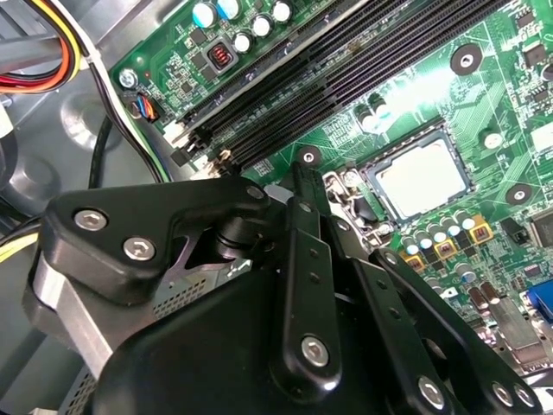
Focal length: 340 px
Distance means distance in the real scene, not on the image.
[INFO] line length point (37,12) to point (219,140): 76 millimetres.
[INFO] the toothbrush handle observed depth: Not in the image.
[INFO] sensor-to-point (305,269) distance: 86 millimetres.
